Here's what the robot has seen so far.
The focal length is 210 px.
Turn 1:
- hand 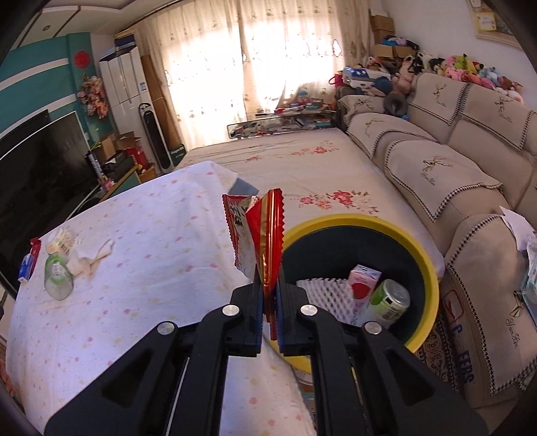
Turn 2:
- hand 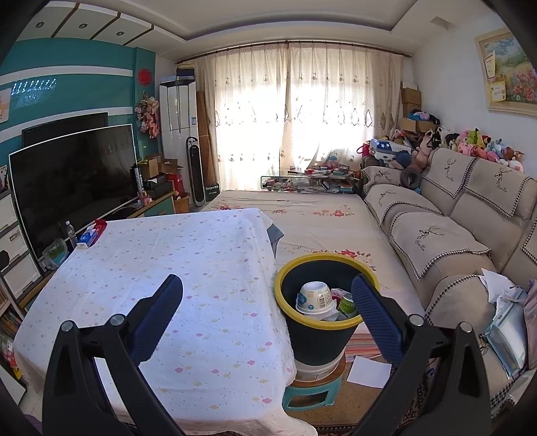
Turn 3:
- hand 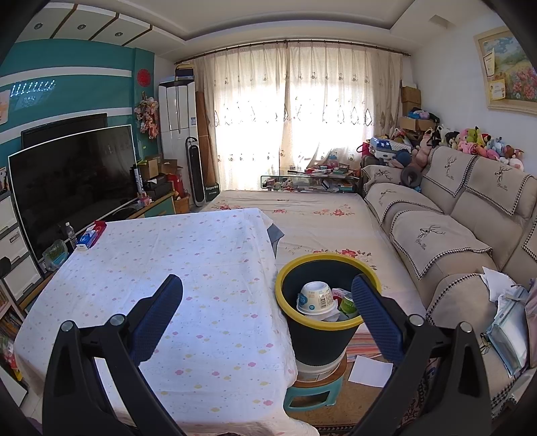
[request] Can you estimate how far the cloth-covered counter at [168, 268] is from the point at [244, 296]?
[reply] 0.19 metres
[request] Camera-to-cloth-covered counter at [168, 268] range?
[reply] 0.40 metres
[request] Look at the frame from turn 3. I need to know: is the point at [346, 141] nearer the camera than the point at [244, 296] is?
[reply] No
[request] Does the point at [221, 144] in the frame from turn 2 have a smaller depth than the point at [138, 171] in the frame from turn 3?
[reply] No
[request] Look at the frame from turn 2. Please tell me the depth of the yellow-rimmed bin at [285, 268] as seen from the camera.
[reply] 0.47 metres
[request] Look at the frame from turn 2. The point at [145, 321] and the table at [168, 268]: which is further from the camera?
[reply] The table at [168, 268]
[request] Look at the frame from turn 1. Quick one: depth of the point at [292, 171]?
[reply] 1.44 metres
